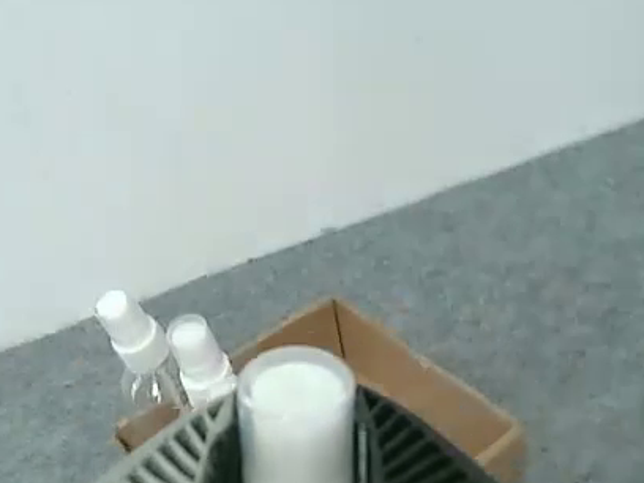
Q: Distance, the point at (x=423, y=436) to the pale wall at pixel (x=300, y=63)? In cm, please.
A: 49.4 centimetres
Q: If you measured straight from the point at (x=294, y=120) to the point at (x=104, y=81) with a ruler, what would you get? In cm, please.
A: 15.0 centimetres
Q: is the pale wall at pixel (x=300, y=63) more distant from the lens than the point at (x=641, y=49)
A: nope
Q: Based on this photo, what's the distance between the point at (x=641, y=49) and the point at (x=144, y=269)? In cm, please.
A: 50.0 centimetres
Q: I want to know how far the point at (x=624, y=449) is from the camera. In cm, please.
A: 39.6 centimetres
